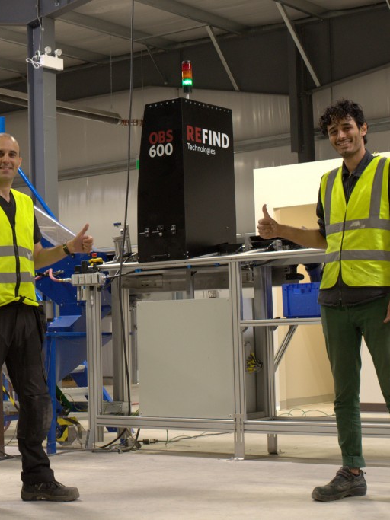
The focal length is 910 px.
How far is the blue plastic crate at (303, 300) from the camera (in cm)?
575.8
